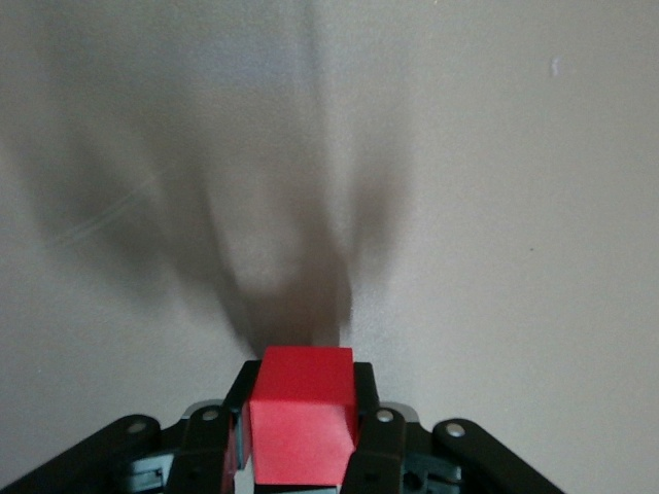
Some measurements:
1. In this picture, how far from the camera is the cube located at (x=301, y=427)?
12.5 cm
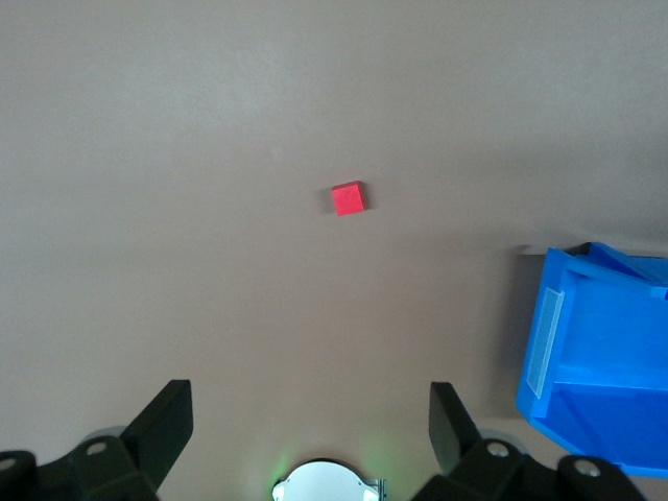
2. In this picture, how far from the camera is the red cube located at (x=349, y=196)?
53.2 cm
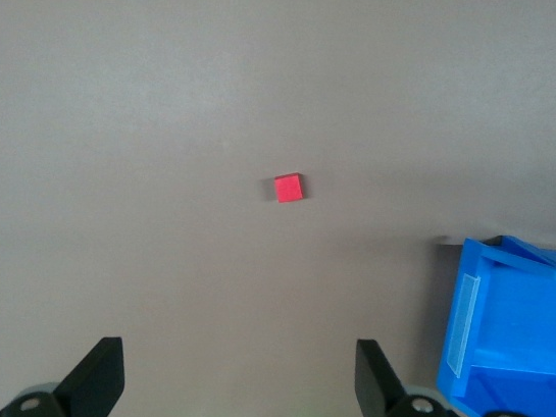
3. In this picture, how far from the camera is the red cube located at (x=288, y=188)?
58.7 cm
